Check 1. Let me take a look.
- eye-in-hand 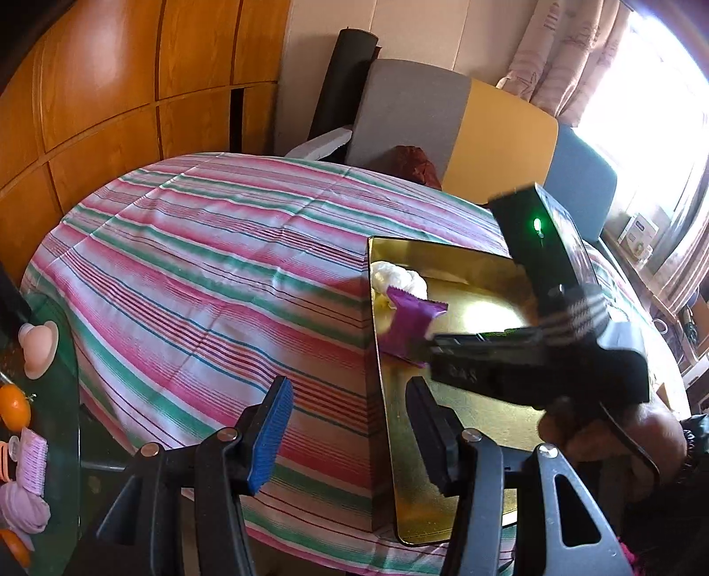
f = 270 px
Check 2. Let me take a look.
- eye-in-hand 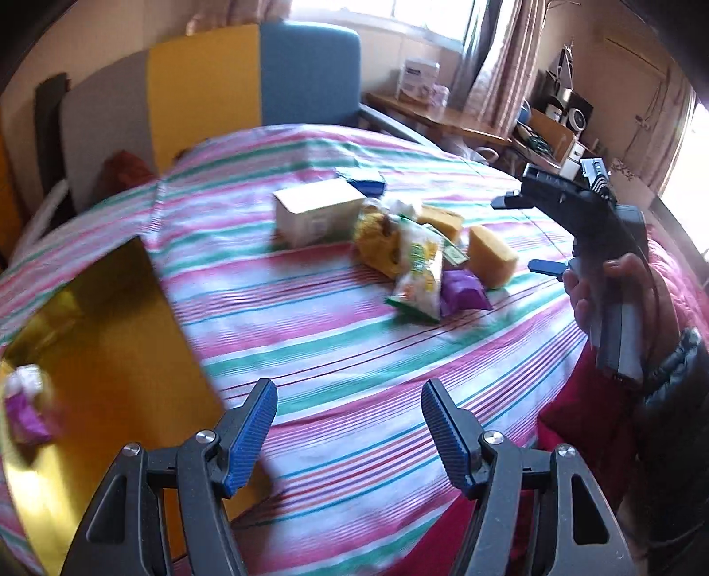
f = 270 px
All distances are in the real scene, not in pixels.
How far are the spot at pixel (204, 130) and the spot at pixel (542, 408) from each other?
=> 105.9 cm
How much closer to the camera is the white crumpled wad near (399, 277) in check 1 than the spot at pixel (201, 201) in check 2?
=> 9.2 cm
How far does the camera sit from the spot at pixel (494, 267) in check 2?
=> 29.0 cm
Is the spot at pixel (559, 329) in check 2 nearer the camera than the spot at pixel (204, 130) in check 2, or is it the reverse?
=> The spot at pixel (559, 329) in check 2
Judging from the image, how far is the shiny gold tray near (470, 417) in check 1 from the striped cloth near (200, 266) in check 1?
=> 32.7 cm
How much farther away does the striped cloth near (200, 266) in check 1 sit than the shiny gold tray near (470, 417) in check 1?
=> 7.9 cm
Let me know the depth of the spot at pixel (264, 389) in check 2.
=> 10.5 cm
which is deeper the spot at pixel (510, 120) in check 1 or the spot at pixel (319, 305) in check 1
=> The spot at pixel (510, 120) in check 1
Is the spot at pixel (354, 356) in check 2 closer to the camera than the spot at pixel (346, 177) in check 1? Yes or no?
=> Yes
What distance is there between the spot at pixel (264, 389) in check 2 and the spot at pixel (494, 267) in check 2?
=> 29.1 cm
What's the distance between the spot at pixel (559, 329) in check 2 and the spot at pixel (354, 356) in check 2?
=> 29.0 cm
